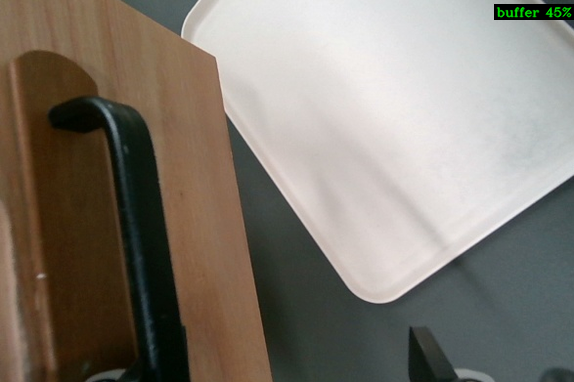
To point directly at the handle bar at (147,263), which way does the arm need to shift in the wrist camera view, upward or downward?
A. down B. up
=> B
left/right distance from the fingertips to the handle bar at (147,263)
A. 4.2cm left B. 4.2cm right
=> A
